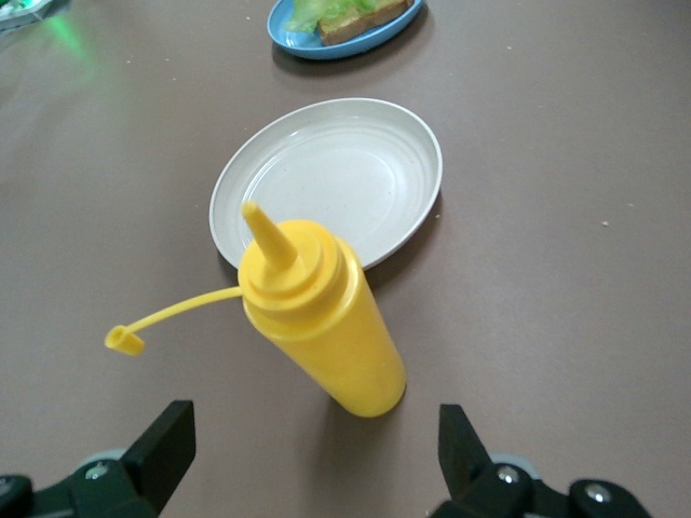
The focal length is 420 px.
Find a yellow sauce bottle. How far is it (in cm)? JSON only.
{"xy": [308, 299], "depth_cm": 14.2}
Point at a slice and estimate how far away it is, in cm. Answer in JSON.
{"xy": [353, 22], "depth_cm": 48.0}
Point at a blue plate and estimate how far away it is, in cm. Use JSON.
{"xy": [300, 43], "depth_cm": 50.3}
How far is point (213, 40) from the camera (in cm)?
58.8
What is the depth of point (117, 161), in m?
0.483
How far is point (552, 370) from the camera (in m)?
0.247
